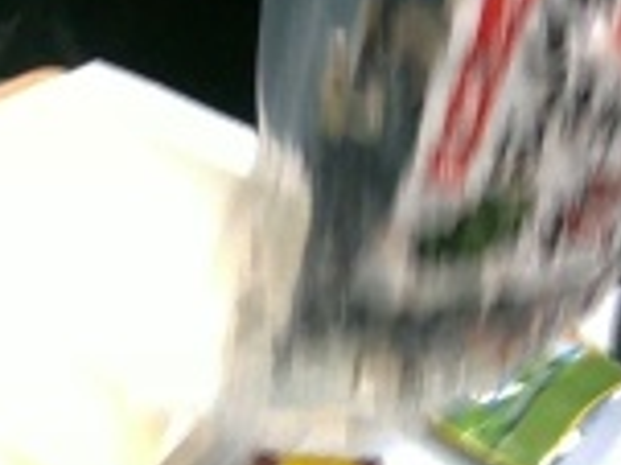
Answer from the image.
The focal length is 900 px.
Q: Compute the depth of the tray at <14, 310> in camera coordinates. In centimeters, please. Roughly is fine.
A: I'd say 46 cm.
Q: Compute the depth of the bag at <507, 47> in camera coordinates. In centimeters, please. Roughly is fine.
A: I'd say 21 cm.
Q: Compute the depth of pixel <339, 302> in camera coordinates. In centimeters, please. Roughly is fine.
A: I'd say 23 cm.
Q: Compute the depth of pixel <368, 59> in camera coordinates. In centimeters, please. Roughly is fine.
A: I'd say 20 cm.
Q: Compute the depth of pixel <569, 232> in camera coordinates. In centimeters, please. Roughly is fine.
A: I'd say 26 cm.
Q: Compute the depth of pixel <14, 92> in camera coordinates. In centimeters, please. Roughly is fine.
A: I'd say 67 cm.
